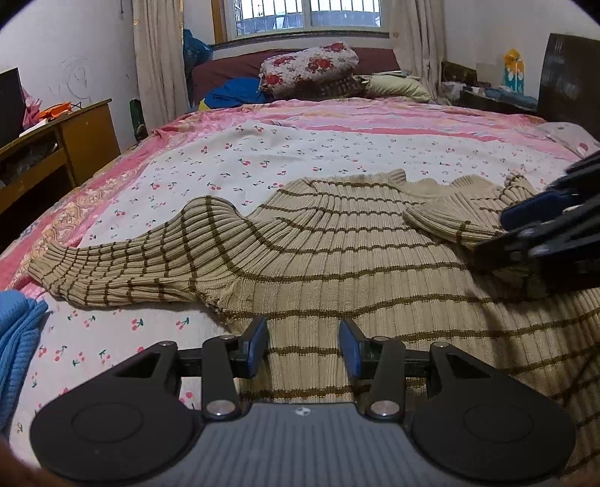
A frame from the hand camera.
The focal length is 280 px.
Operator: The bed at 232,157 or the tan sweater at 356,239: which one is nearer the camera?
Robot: tan sweater
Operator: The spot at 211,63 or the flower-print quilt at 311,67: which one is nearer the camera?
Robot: flower-print quilt at 311,67
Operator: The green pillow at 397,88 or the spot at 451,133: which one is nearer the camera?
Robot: spot at 451,133
